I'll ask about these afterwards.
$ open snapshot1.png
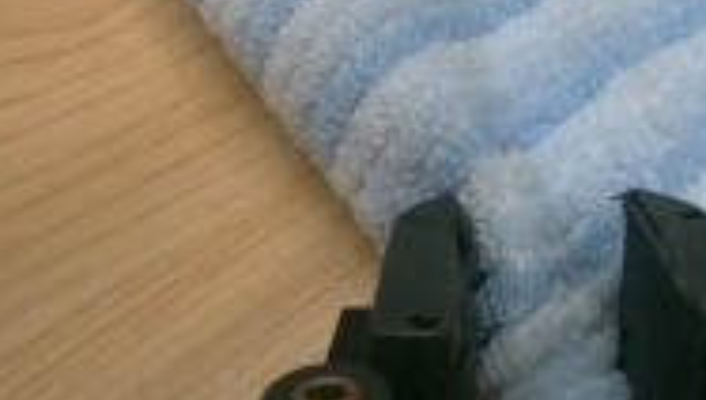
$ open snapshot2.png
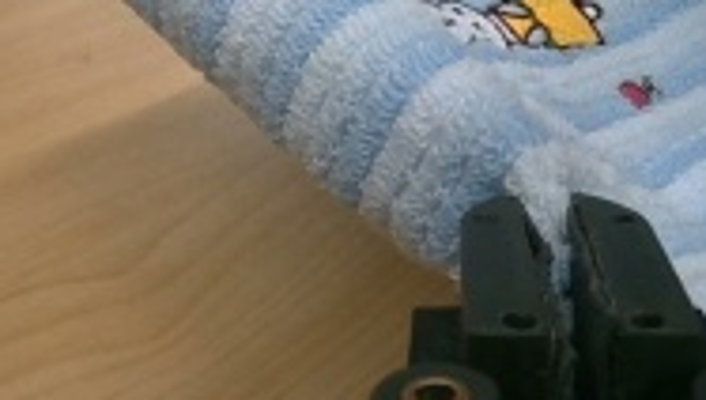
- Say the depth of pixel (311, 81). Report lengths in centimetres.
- 13.8 cm
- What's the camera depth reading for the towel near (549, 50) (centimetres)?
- 18.2 cm
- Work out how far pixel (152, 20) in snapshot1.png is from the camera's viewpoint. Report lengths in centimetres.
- 14.7 cm
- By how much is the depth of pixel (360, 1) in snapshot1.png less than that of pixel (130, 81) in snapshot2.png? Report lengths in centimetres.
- 17.5 cm
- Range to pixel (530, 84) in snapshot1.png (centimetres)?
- 10.5 cm
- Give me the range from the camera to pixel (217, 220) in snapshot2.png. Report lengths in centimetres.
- 24.8 cm
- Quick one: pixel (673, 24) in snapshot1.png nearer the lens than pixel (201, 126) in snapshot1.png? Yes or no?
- Yes
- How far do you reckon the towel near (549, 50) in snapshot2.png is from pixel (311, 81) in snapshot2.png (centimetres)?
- 6.9 cm
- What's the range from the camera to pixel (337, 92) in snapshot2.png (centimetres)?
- 13.4 cm
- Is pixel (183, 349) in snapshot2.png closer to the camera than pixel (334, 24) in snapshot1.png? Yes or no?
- No
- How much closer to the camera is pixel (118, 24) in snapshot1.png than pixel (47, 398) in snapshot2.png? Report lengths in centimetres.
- 6.1 cm
